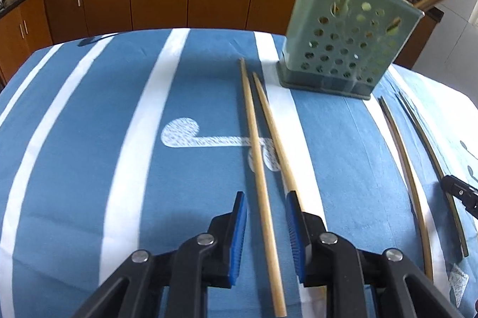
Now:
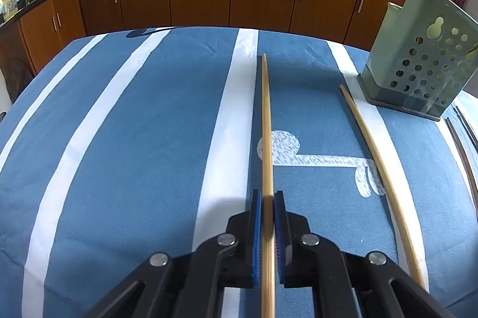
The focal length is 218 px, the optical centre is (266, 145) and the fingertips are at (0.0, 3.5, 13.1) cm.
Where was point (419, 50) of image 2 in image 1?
[326, 30]
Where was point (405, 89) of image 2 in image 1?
[319, 70]
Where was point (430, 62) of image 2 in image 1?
[342, 41]
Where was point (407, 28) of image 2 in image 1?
[308, 9]
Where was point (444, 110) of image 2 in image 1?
[373, 88]
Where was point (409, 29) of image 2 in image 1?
[310, 10]
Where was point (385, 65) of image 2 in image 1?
[293, 48]
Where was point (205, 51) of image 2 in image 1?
[138, 53]
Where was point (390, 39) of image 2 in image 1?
[297, 22]
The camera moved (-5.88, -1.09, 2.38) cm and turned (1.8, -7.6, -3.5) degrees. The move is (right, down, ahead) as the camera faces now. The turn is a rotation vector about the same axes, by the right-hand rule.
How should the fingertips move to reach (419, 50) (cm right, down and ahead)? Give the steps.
Same point in image 1: (326, 30)
Lens distortion: too large to triangulate
Depth by eye ~ 15.8 cm
Right of the camera ~ 14.9 cm
Down from the camera ~ -9.3 cm
From the fingertips = (right, down, depth) - fingertips = (14.9, -9.3, 15.8) - (0.0, 3.5, 13.1) = (14.9, -12.8, 2.7) cm
Is that point where the fingertips would close? no
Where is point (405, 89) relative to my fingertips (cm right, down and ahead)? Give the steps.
Same point in image 1: (319, 70)
Lens distortion: too large to triangulate
Depth by eye ~ 20.0 cm
Right of the camera ~ 15.3 cm
Down from the camera ~ -6.2 cm
From the fingertips = (right, down, depth) - fingertips = (15.3, -6.2, 20.0) - (0.0, 3.5, 13.1) = (15.3, -9.7, 6.9) cm
Is that point where the fingertips would close? no
